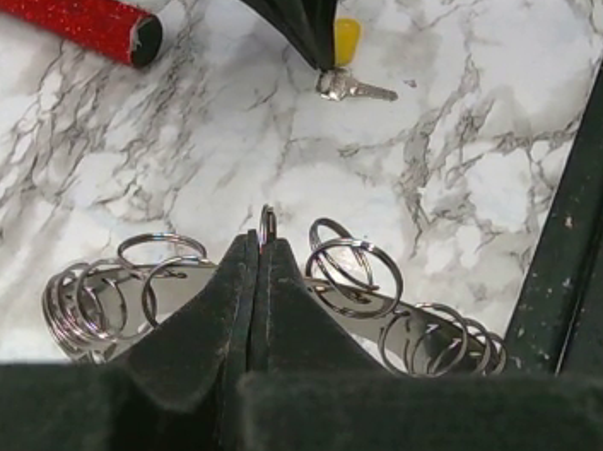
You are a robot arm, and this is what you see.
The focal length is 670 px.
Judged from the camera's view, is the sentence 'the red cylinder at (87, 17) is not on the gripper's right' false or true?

true

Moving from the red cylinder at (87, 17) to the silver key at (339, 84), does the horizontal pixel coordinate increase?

yes

